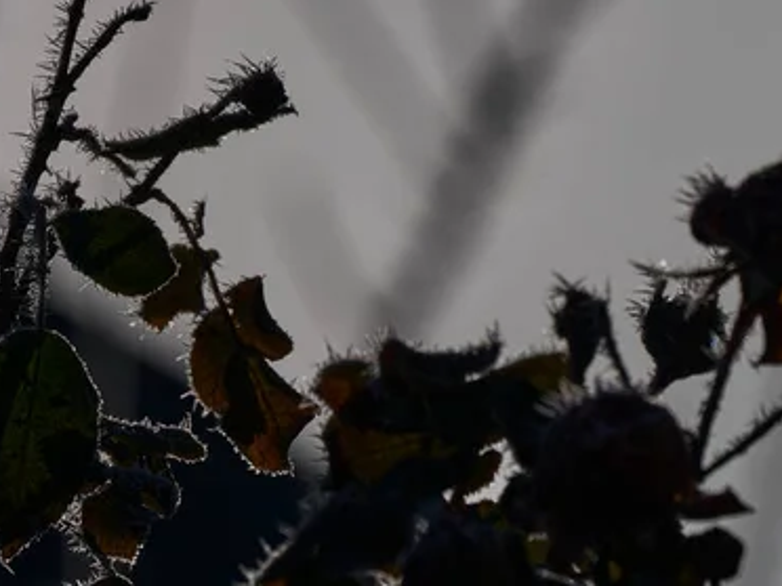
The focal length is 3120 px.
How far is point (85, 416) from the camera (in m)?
0.53
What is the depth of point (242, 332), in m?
0.57
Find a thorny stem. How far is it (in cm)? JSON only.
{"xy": [45, 135], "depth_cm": 55.0}
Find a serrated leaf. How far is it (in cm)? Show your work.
Pixel: (28, 435)
Edge pixels: (7, 561), (43, 330)
Size in pixels = √((43 - 7)² + (561 - 330)²) = 234 px
Actual size ≈ 3.9 cm
Depth = focal length × actual size / size in pixels = 3120 × 3.9 / 234 = 52.0 cm
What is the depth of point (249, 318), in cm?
57.4
